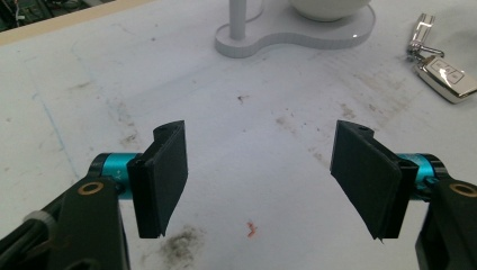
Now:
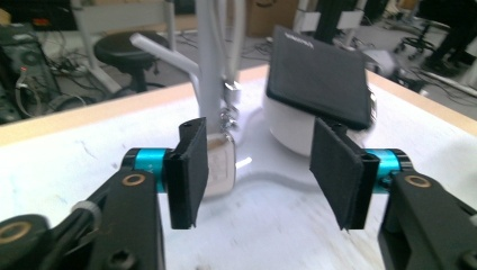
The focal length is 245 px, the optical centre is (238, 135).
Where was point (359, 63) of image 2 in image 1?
out of view
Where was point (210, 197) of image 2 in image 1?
[239, 56]
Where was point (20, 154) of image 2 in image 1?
[70, 36]
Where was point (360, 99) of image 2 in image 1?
out of view
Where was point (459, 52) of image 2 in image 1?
out of view
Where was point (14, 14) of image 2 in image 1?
out of view
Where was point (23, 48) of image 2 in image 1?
out of view
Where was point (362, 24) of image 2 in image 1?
out of view
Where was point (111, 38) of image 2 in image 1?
out of view
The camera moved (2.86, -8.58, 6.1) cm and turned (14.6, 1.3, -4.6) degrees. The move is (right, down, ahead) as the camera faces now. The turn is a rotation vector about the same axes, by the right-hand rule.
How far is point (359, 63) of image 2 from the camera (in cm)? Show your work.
Match in image 1: out of view, so can't triangulate
Estimated depth ≈ 27.7 cm
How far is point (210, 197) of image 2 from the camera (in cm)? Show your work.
Match in image 1: (239, 56)
Lens distortion: small
Without the rotation = (239, 56) rotated by (-14.6, -1.3, 4.6) degrees = (237, 121)
Parallax in y = 121 - 197 = -76 px
Pixels from centre = 121 - 135 = -14 px
Depth = (focal length * move down - pixels from centre * move ahead) / parallax = (245 * (-8.58) - (-14) * 6.1) / (-76) = (-2102.1 - (-85.4)) / (-76) = -2016.7 / (-76) = 26.5 cm
